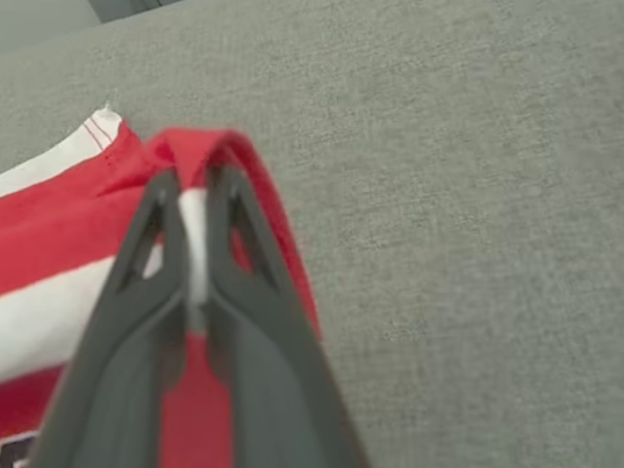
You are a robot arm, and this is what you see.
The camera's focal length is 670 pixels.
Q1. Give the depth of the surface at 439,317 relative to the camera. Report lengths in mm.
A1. Around 219mm.

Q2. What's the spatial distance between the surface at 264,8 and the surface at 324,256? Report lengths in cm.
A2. Just about 14.9cm.

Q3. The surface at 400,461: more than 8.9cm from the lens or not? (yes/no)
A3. yes

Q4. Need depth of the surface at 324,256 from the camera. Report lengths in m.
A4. Roughly 0.236m.

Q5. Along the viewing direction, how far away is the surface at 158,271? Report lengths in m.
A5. About 0.085m.

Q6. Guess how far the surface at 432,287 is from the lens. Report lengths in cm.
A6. About 22.4cm.

